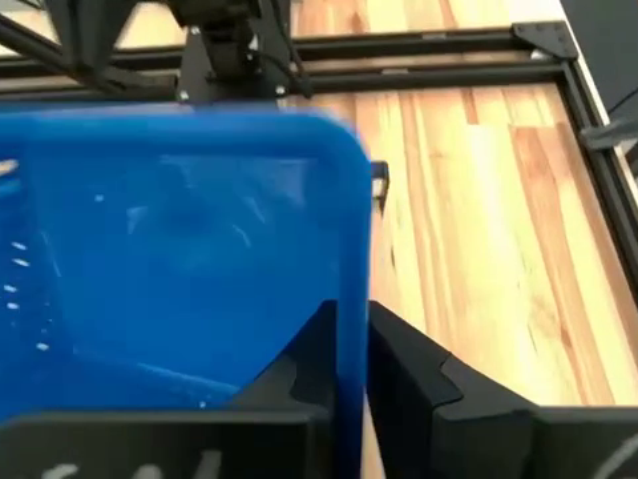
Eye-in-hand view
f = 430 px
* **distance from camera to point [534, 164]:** 0.446 m
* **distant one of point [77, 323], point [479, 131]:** point [479, 131]
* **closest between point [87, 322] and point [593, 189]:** point [87, 322]
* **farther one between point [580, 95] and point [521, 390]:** point [580, 95]
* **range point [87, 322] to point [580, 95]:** 0.517 m
